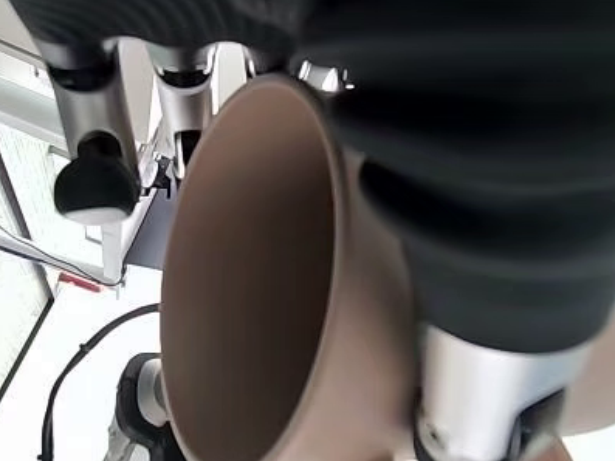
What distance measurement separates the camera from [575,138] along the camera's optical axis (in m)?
0.047

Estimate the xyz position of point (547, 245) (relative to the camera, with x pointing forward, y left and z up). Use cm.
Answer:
(5.3, -2.6, -0.2)

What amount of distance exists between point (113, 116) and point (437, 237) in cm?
9.7

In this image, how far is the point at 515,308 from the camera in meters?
0.059

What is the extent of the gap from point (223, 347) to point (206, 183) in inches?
1.87

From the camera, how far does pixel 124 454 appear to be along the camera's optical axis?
0.229m

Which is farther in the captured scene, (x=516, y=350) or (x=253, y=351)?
(x=253, y=351)

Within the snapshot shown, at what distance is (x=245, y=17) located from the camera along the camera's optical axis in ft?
0.269

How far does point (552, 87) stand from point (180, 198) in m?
0.110

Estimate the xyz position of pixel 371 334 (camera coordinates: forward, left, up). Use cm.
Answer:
(7.7, -1.0, -1.7)

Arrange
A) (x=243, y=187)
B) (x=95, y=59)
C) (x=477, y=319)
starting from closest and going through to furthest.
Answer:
(x=477, y=319)
(x=95, y=59)
(x=243, y=187)

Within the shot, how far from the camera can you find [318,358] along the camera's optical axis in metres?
0.075

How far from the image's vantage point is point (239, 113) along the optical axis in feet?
0.374

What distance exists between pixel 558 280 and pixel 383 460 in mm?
54

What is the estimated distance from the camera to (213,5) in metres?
0.077

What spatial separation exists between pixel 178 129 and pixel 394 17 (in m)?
0.116

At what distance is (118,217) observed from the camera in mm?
129

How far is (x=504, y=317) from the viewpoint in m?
0.060

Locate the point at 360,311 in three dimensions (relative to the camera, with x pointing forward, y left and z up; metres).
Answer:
(0.075, -0.008, -0.013)

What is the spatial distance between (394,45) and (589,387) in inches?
3.92

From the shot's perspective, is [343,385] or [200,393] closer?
[343,385]

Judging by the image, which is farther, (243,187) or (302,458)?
(243,187)

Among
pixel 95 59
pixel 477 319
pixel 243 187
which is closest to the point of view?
pixel 477 319
